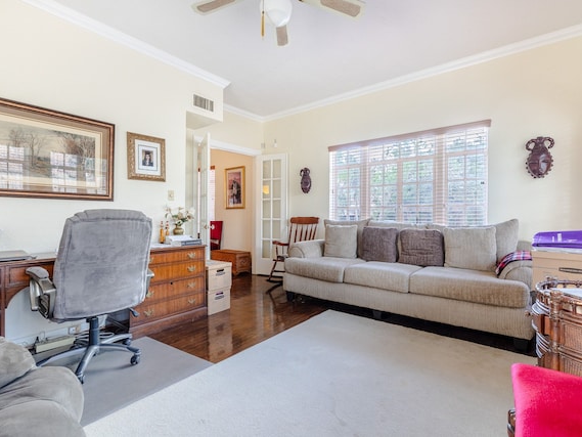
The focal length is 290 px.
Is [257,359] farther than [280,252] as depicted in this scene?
No

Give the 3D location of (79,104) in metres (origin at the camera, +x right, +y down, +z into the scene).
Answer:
(-1.94, -1.04, 2.71)

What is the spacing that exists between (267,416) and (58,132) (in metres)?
2.81

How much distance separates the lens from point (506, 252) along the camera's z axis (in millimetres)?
2953

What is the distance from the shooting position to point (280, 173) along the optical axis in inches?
205

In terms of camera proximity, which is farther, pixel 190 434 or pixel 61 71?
pixel 61 71

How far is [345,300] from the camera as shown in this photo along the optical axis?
3.26 meters

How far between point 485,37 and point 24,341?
16.6ft

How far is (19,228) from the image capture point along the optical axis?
7.88 feet

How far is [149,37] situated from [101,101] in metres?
0.82

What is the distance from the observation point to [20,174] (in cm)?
239

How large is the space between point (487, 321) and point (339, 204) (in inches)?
101

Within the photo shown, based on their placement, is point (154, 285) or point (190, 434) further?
point (154, 285)

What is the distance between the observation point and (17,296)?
94.2 inches

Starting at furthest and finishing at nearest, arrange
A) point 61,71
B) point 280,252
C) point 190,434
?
1. point 280,252
2. point 61,71
3. point 190,434

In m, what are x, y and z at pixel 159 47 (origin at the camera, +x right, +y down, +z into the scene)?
(-1.41, -1.83, 3.17)

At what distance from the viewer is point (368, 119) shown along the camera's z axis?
14.0 ft

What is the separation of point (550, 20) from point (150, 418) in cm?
444

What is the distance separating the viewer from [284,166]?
5153mm

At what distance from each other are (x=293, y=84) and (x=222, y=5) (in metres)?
2.06

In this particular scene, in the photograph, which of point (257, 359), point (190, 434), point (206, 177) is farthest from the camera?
point (206, 177)

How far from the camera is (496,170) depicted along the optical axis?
10.8ft

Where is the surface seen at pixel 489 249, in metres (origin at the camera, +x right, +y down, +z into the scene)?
(2.02, 0.31, 2.98)
